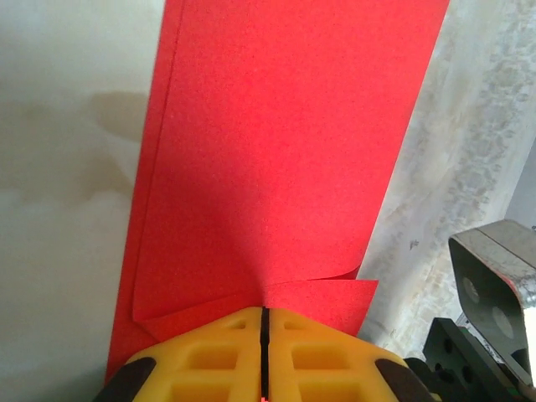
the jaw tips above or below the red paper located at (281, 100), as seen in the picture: below
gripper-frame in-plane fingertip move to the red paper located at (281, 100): right by 0.4 cm; up by 6.0 cm
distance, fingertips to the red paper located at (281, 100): 6.1 cm
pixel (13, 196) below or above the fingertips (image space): above
